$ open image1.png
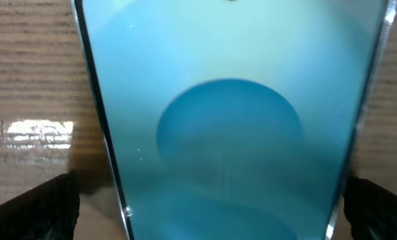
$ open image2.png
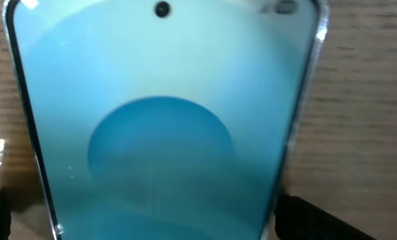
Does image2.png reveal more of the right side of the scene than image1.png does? Yes.
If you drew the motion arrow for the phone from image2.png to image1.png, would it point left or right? Right.
